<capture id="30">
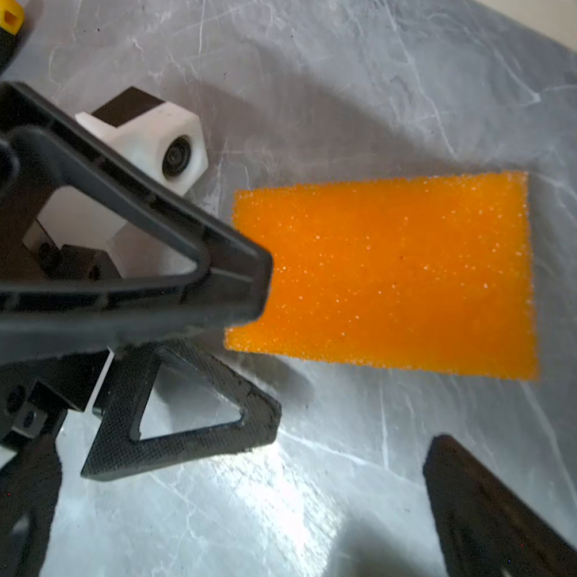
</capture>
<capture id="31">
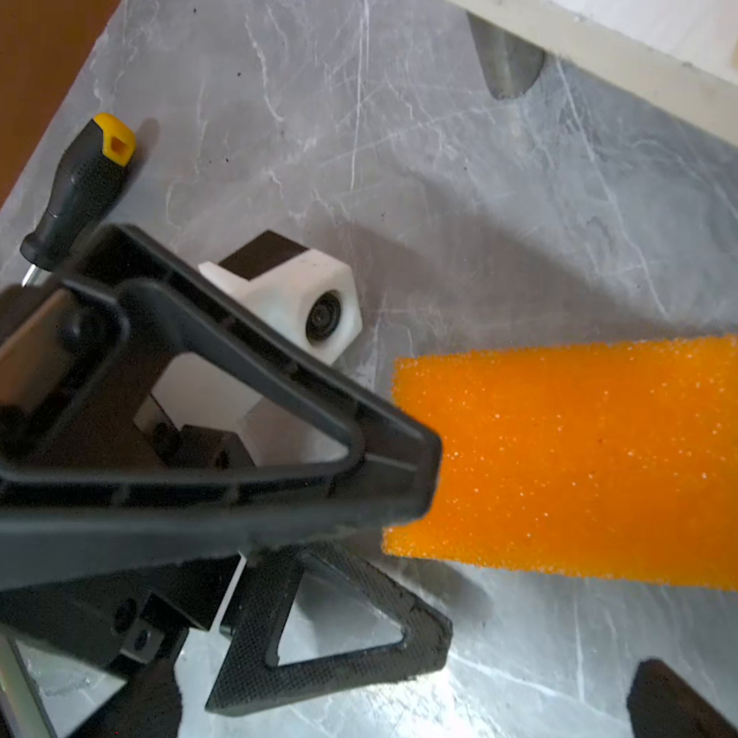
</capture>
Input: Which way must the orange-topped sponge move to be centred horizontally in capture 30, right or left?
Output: Left.
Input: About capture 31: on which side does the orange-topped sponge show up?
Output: Right.
